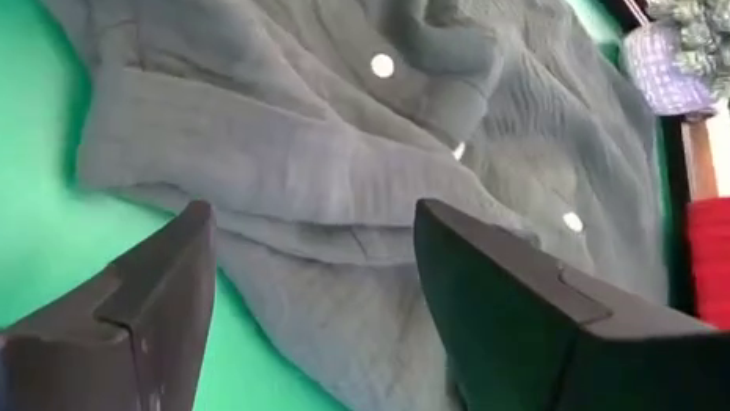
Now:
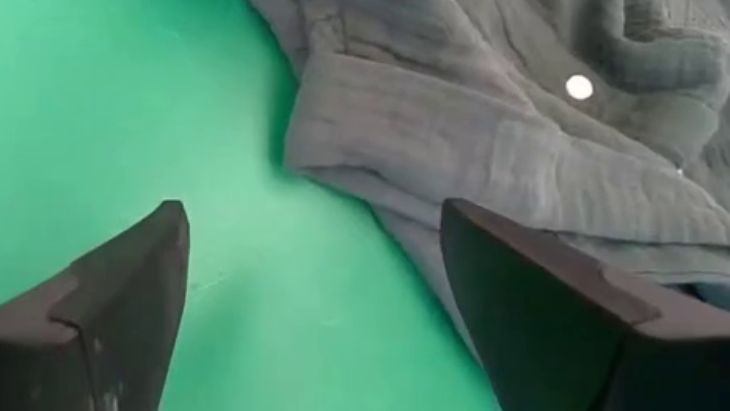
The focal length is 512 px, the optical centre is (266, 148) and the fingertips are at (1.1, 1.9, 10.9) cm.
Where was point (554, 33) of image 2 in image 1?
[363, 13]
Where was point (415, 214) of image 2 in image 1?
[218, 221]
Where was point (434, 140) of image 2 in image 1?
[232, 154]
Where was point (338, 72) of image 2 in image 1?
[131, 88]
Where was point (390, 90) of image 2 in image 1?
[186, 106]
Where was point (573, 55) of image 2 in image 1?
[379, 34]
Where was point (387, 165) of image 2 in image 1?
[187, 180]
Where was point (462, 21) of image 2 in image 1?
[259, 35]
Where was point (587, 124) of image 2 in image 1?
[383, 116]
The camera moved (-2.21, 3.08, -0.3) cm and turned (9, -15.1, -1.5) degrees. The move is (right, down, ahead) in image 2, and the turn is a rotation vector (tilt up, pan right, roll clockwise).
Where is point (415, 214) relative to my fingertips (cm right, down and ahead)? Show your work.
In image 1: (218, 221)
Lens distortion: small
Without the rotation = (218, 221) rotated by (-9, 15.1, 1.5) degrees = (352, 308)
Parallax in y = 308 - 214 = 94 px
Pixels from centre = 308 - 148 = 160 px
Depth = (focal length * move down - pixels from centre * move ahead) / parallax = (512 * 3.08 - 160 * (-0.3)) / 94 = (1576.96 - (-48)) / 94 = 1624.96 / 94 = 17.3 cm
Right of the camera = (x - centre x) * depth / focal length = (415 - 266) * 17.3 / 512 = 5.0 cm
Down from the camera = (y - centre y) * depth / focal length = (214 - 148) * 17.3 / 512 = 2.2 cm
From the fingertips = (right, down, depth) - fingertips = (5.0, 2.2, 17.3) - (1.1, 1.9, 10.9) = (3.9, 0.3, 6.4) cm
Between the fingers? no
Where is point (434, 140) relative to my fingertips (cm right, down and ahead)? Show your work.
In image 1: (232, 154)
Lens distortion: small
Without the rotation = (232, 154) rotated by (-9, 15.1, 1.5) degrees = (368, 237)
Parallax in y = 237 - 140 = 97 px
Pixels from centre = 237 - 148 = 89 px
Depth = (focal length * move down - pixels from centre * move ahead) / parallax = (512 * 3.08 - 89 * (-0.3)) / 97 = (1576.96 - (-26.7)) / 97 = 1603.66 / 97 = 16.5 cm
Right of the camera = (x - centre x) * depth / focal length = (434 - 266) * 16.5 / 512 = 5.4 cm
Down from the camera = (y - centre y) * depth / focal length = (140 - 148) * 16.5 / 512 = -0.3 cm
From the fingertips = (right, down, depth) - fingertips = (5.4, -0.3, 16.5) - (1.1, 1.9, 10.9) = (4.3, -2.2, 5.6) cm
Between the fingers? no
